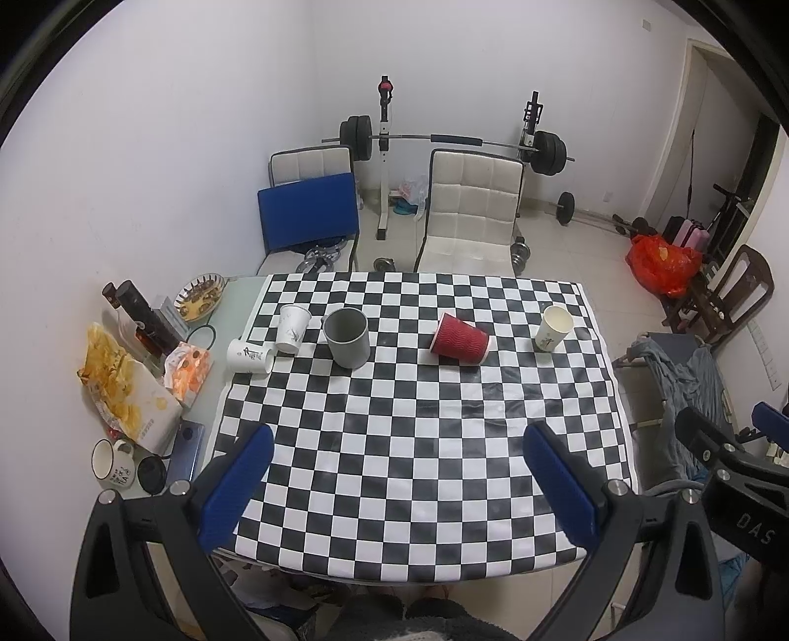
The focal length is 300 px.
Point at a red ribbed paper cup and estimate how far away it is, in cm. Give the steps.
Position in the image: (461, 339)
Edge pixels: (435, 331), (488, 351)
Size in pixels = √((488 − 435)² + (351 − 331)²) = 57 px
Real size ≈ 11.7 cm
Depth = focal length × real size ÷ size in pixels = 300 × 11.7 ÷ 57 = 61.6 cm
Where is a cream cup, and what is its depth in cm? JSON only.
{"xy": [554, 327], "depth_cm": 59.2}
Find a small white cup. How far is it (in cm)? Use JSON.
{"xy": [293, 321], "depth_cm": 63.9}
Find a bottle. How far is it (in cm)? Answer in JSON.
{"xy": [147, 321], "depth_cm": 51.2}
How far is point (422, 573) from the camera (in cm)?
39.6
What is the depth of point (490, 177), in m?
1.16
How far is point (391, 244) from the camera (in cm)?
208.0
